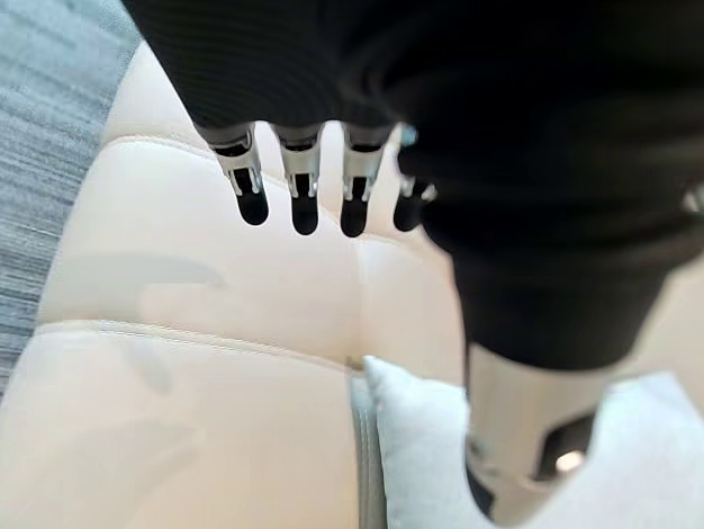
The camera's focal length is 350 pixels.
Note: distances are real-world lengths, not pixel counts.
| dist the point at (362, 71) to the point at (118, 266) | 0.272 m |
| the point at (524, 429) z-depth | 0.069 m |
| closest to lens, the point at (44, 473) or the point at (118, 266) | The point at (44, 473) |
| the point at (178, 349) camera distance | 0.259 m |
| measured depth of the point at (251, 489) | 0.252 m |
| distance from camera to the point at (362, 71) | 0.064 m |
